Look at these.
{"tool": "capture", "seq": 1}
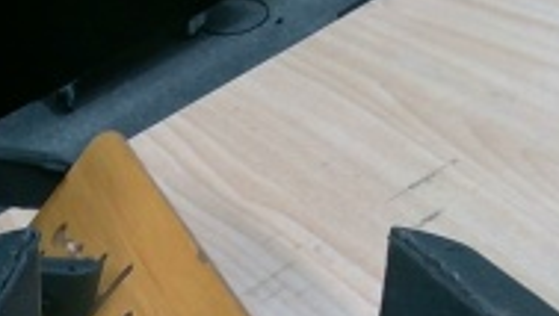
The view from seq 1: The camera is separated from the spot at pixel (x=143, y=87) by 62.0 inches.
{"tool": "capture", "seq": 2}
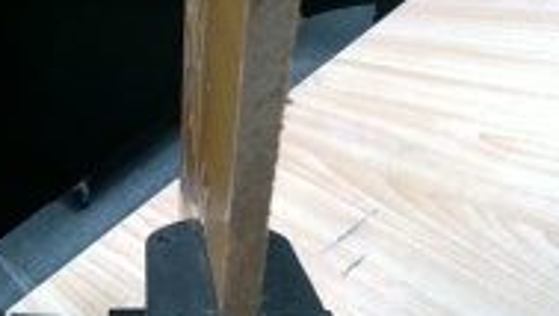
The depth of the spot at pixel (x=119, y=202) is 61.8 inches.
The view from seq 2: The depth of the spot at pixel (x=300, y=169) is 16.8 inches.
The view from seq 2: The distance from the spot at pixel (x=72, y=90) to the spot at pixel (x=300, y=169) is 40.3 inches.
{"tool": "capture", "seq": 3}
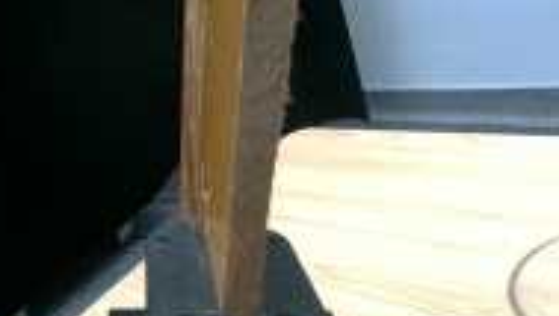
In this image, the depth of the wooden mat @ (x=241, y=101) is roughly 2.6 inches.
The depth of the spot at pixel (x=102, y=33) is 57.3 inches.
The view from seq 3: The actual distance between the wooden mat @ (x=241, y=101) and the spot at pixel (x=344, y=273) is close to 15.7 inches.
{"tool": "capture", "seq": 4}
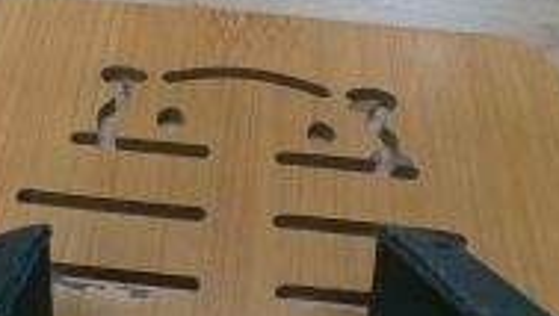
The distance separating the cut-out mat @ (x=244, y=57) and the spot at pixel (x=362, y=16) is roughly 1.4 inches.
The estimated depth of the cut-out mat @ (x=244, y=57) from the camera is 6.0 inches.
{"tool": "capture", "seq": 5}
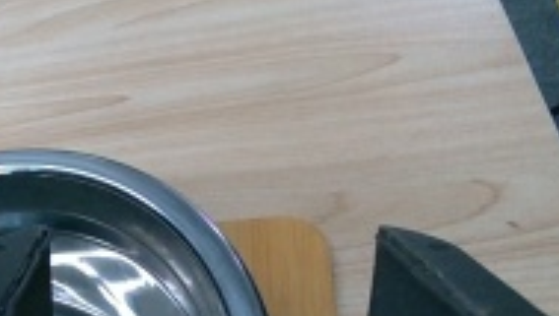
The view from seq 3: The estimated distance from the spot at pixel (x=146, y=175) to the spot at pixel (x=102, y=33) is 15.0 inches.
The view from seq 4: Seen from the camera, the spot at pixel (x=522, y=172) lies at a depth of 5.7 inches.
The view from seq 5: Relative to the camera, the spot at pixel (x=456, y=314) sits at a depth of 3.2 inches.
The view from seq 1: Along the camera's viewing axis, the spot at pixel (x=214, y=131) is 14.9 inches out.
